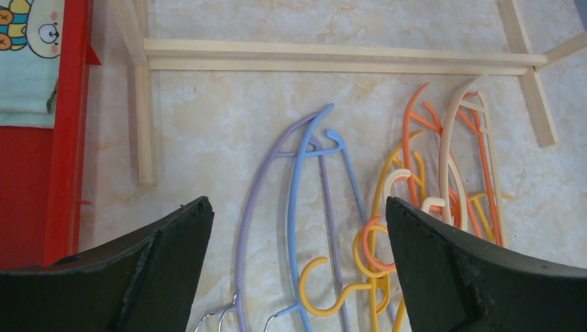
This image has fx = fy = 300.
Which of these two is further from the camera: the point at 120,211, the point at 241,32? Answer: The point at 241,32
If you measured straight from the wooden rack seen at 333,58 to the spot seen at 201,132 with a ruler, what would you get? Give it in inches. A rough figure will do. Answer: 7 inches
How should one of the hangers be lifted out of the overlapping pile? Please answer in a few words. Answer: Grip its frame and lift gently.
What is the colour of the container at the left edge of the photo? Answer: The container at the left edge is red.
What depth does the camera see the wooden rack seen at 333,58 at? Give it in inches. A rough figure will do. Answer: 14 inches
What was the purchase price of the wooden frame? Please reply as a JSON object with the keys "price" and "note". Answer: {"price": null, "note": "The purchase price cannot be determined from the photo."}
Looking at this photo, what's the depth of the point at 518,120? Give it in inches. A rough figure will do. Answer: 19 inches
